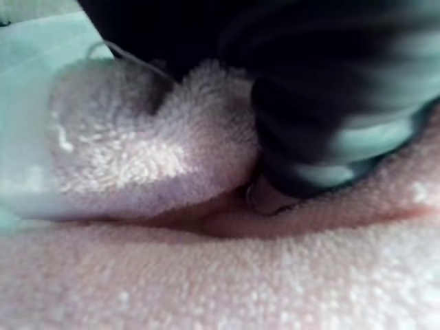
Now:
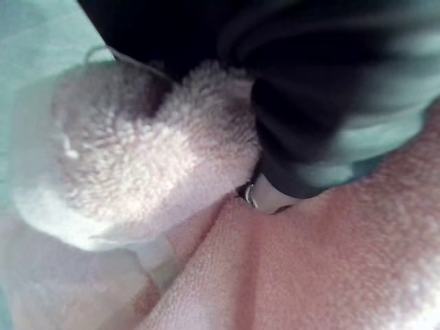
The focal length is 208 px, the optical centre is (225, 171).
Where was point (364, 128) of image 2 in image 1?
on the gripper
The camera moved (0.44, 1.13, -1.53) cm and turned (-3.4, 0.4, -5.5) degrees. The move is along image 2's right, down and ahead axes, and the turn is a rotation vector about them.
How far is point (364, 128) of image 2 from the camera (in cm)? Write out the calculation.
Match in image 1: it moves with the camera, so can't triangulate
Estimated depth: about 4.5 cm
